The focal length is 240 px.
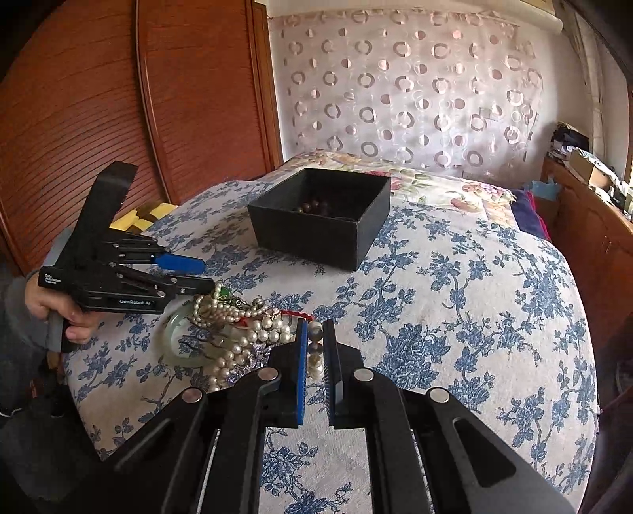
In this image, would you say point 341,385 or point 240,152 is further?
point 240,152

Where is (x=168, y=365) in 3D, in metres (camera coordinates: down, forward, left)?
(0.085, 0.171, 0.127)

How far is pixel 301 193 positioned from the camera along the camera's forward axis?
33.4 cm

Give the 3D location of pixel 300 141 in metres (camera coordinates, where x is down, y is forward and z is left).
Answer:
(-1.244, 2.186, 0.152)

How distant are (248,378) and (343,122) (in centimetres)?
227.3

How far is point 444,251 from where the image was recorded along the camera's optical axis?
0.823 feet

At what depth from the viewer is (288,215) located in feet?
0.766

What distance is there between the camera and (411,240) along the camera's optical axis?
0.890 ft

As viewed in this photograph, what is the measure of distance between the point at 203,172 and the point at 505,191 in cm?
159.0

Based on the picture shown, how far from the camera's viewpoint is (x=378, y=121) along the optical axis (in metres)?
1.763

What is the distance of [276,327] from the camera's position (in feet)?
0.584

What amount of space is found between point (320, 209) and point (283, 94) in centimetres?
226.3

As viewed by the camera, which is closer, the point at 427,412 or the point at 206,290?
the point at 427,412

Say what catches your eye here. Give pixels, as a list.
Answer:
- black box (321, 216)

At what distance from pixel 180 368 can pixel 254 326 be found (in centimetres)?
8.0

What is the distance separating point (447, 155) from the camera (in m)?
1.677

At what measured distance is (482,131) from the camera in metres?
1.379

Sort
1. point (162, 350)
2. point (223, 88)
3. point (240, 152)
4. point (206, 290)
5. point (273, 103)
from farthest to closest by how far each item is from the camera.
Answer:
1. point (273, 103)
2. point (240, 152)
3. point (223, 88)
4. point (206, 290)
5. point (162, 350)
